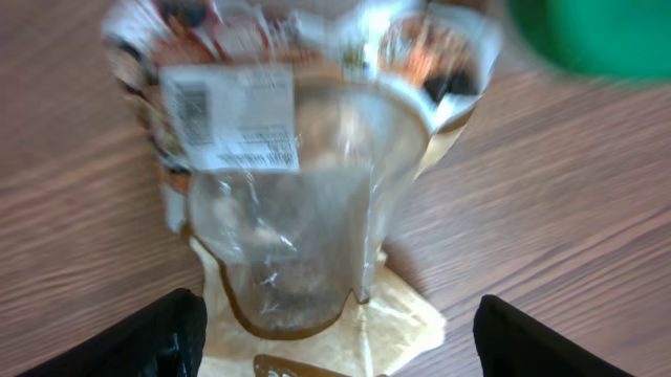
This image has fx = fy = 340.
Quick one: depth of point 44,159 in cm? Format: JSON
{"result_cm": 16.1}
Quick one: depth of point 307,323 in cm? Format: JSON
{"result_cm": 16.9}
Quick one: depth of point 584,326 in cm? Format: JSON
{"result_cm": 23.8}
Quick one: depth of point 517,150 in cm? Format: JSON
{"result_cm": 18.2}
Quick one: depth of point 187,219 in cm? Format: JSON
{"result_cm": 16.1}
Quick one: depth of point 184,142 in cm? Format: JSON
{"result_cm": 13.5}
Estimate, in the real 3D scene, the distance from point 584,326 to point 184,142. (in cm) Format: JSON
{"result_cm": 28.2}
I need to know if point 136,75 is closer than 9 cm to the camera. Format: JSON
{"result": false}
